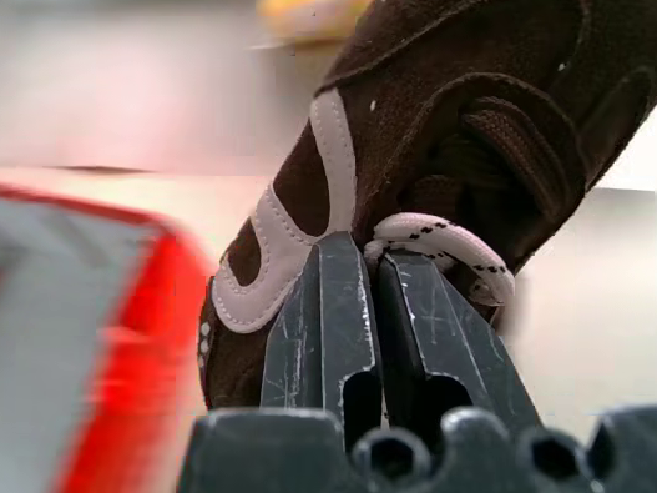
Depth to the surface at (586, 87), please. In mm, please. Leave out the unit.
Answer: 90
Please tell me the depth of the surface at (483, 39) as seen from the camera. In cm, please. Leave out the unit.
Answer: 9.0
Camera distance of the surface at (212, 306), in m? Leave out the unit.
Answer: 0.144
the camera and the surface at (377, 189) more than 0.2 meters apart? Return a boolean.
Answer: False
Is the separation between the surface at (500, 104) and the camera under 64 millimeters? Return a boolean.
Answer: False
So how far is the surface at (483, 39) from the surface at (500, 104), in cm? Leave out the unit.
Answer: 1.2
